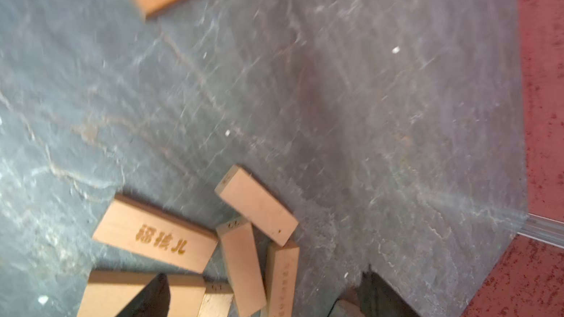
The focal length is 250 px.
> The marked block near x=134, y=227 — how long is it?
74 mm
> What distance is the marked block near x=134, y=227 from the camera at?
151 mm
